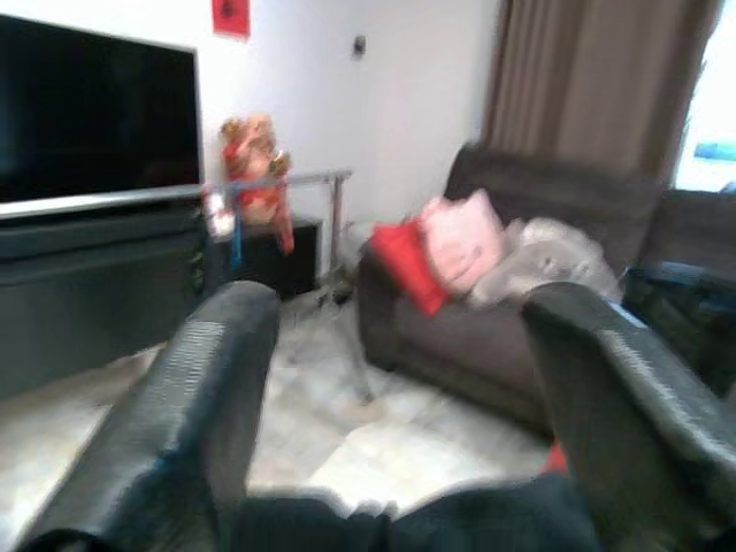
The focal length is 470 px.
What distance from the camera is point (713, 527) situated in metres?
0.065

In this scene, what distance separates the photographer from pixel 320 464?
1.275 meters

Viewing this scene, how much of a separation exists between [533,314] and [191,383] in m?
0.066

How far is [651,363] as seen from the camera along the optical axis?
0.067 metres

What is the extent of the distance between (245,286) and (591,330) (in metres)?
0.068

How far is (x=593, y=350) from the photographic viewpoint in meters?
0.074

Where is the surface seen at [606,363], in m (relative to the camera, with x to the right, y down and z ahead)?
(0.036, 0.014, 0.071)

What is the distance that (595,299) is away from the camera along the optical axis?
0.087 metres

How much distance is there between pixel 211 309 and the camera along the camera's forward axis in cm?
8.1

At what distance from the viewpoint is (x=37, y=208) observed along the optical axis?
82.8 cm

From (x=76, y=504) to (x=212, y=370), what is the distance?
2.4 centimetres

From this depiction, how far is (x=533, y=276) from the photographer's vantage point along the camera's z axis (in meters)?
1.389

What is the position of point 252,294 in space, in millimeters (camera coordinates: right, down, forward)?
(-24, 4, 93)

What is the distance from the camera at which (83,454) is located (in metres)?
0.070

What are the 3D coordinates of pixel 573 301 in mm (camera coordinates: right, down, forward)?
(39, 5, 89)
